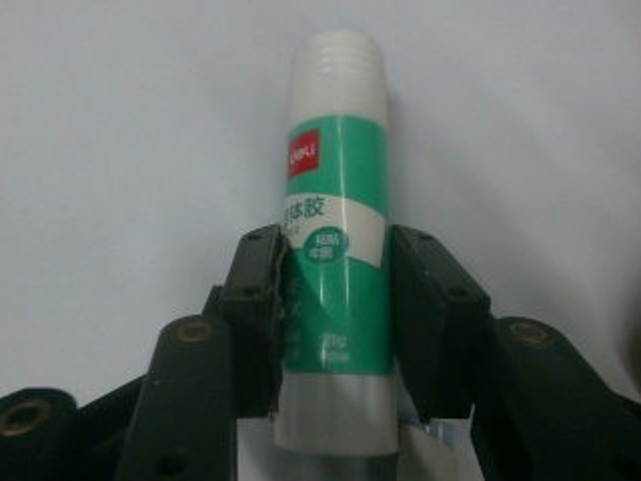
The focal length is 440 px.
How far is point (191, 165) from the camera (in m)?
0.123
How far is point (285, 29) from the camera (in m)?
0.137
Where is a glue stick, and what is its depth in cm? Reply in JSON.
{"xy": [335, 419], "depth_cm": 7.4}
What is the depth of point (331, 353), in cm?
7.5
